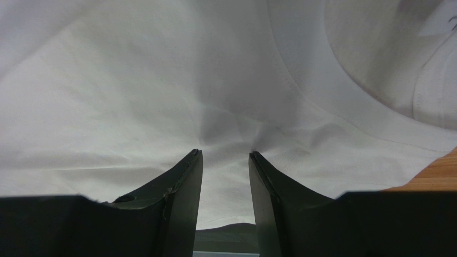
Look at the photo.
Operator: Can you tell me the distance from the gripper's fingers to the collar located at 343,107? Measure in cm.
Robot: 7.6 cm.
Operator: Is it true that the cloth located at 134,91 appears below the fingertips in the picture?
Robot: No.
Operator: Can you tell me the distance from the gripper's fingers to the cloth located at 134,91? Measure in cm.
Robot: 6.7 cm.
